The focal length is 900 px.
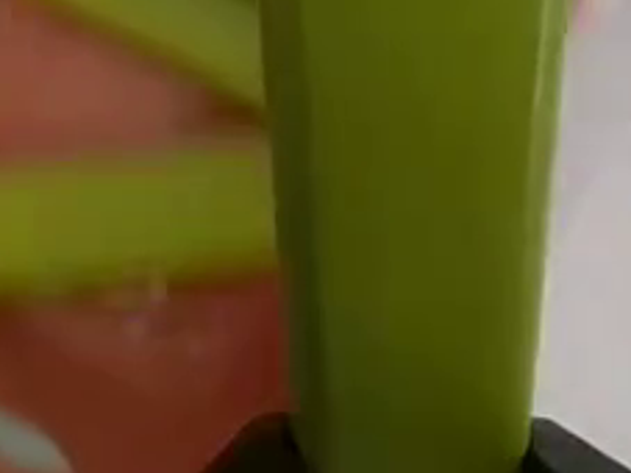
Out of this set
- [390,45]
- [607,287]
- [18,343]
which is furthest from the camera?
[607,287]

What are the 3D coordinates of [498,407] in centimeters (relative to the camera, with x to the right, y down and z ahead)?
(1.7, 1.6, 8.5)

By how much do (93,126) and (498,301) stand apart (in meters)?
0.136

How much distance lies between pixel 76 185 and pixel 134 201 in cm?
1.2

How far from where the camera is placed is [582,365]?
0.214 meters

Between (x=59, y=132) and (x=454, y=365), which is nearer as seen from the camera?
(x=454, y=365)

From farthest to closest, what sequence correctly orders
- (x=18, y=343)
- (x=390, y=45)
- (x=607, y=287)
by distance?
1. (x=607, y=287)
2. (x=18, y=343)
3. (x=390, y=45)

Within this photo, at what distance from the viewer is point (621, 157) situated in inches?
8.29

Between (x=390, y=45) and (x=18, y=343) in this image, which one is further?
(x=18, y=343)

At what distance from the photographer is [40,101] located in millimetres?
196

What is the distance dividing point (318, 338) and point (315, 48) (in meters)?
0.026

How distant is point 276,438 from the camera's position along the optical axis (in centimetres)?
9.6

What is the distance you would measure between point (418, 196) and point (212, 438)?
12.0cm

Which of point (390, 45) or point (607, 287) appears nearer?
point (390, 45)

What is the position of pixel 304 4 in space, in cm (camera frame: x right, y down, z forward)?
(-0.1, -1.8, 7.1)

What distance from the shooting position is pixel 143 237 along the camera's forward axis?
18.6cm

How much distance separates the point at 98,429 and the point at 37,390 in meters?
0.015

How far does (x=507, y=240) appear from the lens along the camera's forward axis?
79 mm

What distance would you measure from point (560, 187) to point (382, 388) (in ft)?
0.455

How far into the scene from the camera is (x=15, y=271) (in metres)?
0.186

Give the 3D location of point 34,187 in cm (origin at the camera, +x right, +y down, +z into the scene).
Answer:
(-5.7, -1.0, 18.5)

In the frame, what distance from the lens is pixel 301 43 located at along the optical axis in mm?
72

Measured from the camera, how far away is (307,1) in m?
0.071
